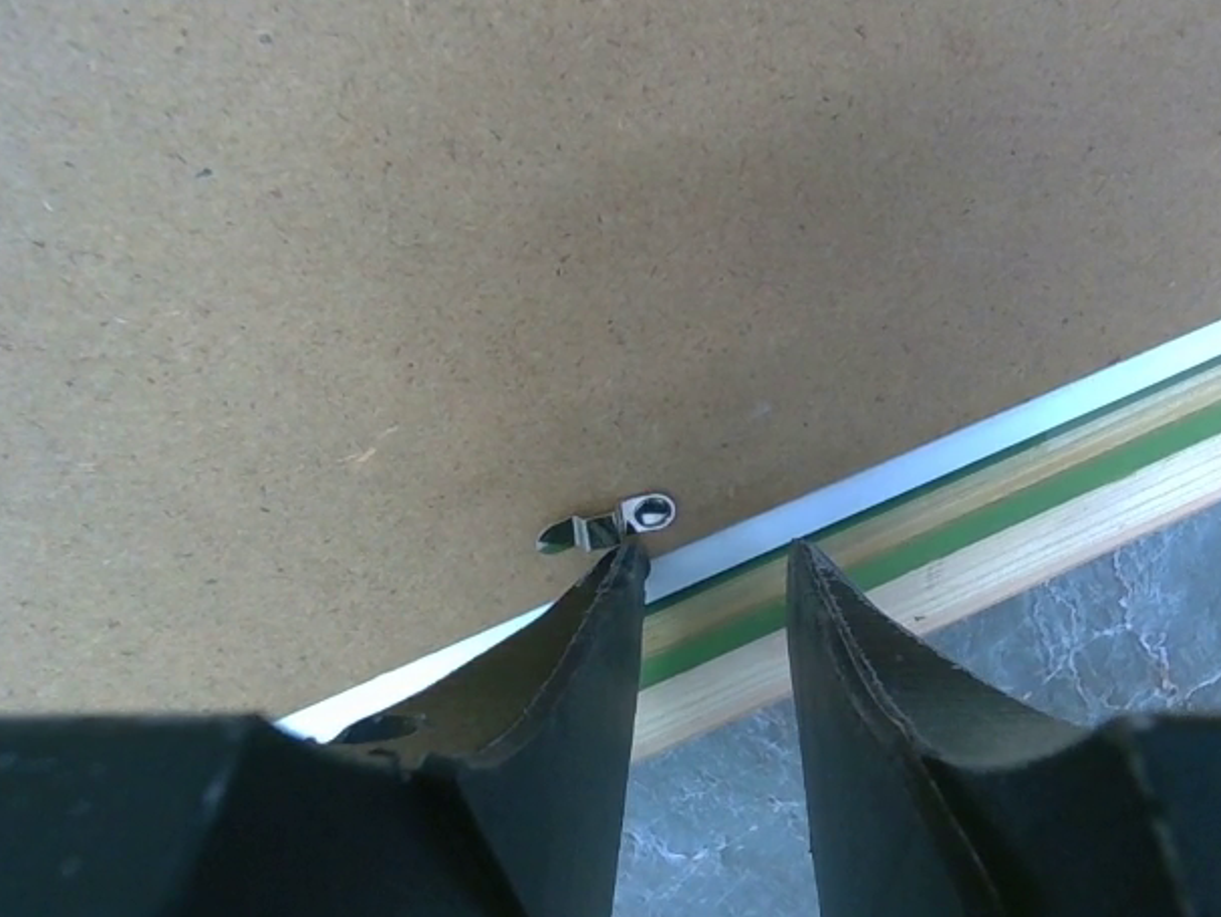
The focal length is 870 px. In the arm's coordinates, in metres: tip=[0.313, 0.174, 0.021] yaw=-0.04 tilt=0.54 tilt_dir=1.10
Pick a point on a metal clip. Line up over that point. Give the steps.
Metal clip: at (643, 514)
Going straight down, the gripper lands at: (700, 536)
Error right in the image: about -0.010 m
Error up in the image: about 0.006 m
Image right, in the arm's axes = (cos(yaw), sin(yaw)) = (cos(-0.04), sin(-0.04)) = (0.999, -0.040)
Image up, in the arm's axes = (-sin(yaw), cos(yaw)) = (0.040, 0.999)
Move = error right * image right + error up * image up = -0.010 * (0.999, -0.040) + 0.006 * (0.040, 0.999) = (-0.010, 0.006) m
Target = tip + move = (0.313, 0.174) + (-0.010, 0.006) = (0.303, 0.180) m
Length of the move = sqrt((-0.010)^2 + 0.006^2) = 0.012 m
Lined up before the move (within 0.02 m)? 0.012 < 0.02, so yes
